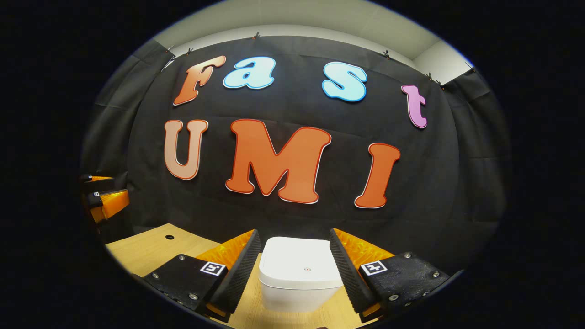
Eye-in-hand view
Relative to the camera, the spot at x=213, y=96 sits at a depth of 19.3 in.
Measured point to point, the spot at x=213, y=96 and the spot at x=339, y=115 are 20.9 in apart.
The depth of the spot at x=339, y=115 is 19.3 in.
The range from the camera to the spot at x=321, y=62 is 18.8 in.
